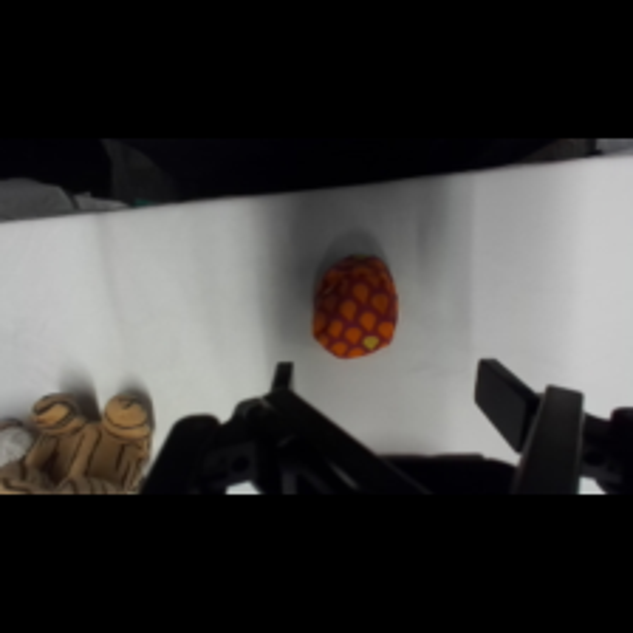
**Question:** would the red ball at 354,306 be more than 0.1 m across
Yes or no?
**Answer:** no

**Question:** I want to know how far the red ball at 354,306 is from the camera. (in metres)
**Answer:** about 0.214 m

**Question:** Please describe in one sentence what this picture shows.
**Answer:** A black gripper is positioned over a white surface on which rests a rounded orange and dark red patterned object, with a brown object with dark stripes at the lower left.

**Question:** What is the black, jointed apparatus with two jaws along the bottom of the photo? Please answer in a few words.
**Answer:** A robotic gripper

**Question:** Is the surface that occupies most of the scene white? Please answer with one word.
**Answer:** Yes

